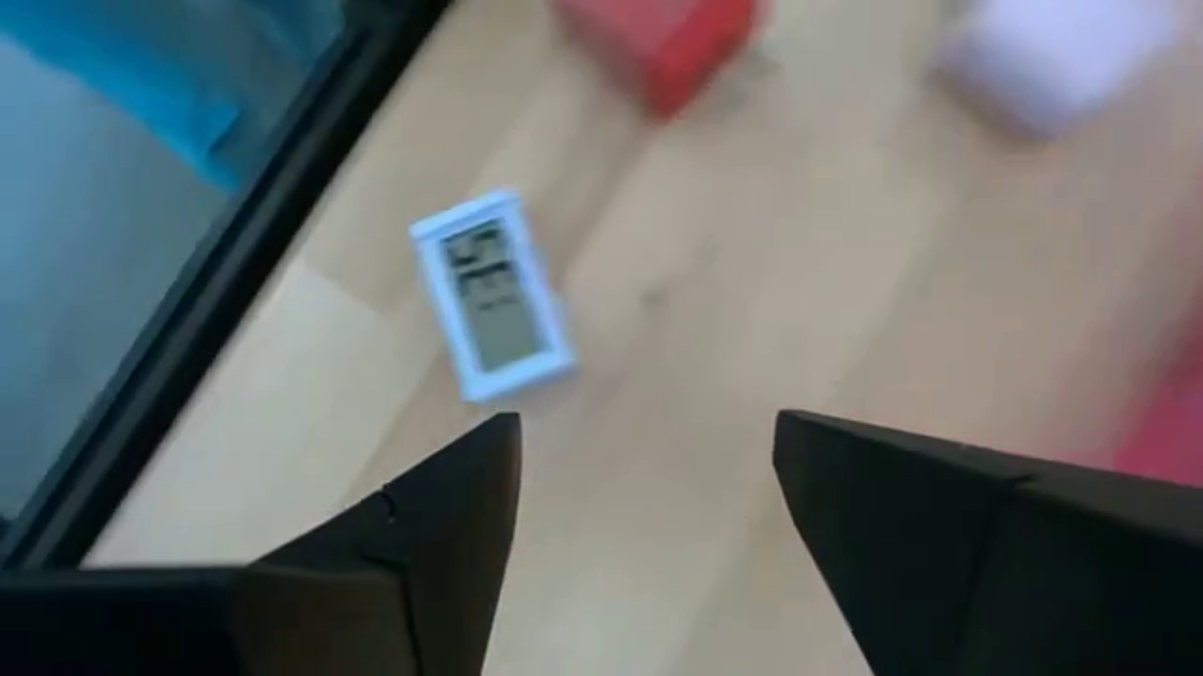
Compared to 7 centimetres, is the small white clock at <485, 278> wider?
No
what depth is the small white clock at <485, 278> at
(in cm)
19.8 centimetres
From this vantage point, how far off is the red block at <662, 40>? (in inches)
7.4 inches
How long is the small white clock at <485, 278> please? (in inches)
2.5 inches
